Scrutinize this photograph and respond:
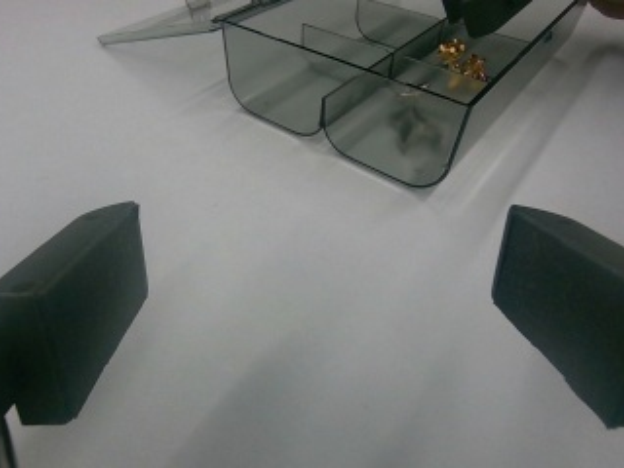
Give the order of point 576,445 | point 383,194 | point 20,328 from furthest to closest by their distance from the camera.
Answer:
1. point 383,194
2. point 576,445
3. point 20,328

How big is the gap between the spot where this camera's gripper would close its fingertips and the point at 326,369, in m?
0.04

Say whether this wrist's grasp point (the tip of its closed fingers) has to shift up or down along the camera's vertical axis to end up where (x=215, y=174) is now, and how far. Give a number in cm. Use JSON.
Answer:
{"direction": "up", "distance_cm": 2.9}

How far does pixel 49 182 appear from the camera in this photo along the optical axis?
179 mm

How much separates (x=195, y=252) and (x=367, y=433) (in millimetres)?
85

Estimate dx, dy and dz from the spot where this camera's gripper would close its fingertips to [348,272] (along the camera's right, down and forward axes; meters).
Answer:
(0.008, 0.012, 0.040)

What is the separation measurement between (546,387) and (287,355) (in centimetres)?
7.6

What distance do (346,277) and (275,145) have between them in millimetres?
85

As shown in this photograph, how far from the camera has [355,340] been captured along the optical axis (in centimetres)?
13.3

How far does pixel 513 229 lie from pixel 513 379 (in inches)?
2.55

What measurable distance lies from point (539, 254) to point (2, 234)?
0.18 m

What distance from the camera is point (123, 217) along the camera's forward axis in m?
0.09

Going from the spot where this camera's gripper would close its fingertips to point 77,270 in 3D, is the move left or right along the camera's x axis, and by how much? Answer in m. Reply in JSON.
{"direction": "left", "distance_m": 0.043}

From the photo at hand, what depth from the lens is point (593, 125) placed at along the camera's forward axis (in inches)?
8.91

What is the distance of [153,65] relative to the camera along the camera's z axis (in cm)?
25.9

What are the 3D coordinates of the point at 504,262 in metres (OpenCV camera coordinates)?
(0.038, 0.006, 0.086)

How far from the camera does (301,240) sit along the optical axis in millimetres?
162

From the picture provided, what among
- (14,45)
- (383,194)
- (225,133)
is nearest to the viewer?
(383,194)

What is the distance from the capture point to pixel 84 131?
207mm

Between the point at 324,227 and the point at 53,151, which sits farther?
the point at 53,151

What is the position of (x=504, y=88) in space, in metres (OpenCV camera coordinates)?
(0.080, -0.061, 0.181)

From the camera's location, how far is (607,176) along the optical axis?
19.7 cm

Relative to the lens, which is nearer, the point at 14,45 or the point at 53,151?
the point at 53,151

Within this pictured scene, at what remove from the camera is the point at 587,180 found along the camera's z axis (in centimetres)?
19.4

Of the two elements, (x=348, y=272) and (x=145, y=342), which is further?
(x=348, y=272)

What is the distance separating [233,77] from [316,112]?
0.172 ft

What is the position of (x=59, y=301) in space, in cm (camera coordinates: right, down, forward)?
(-3.9, 1.0, 6.4)
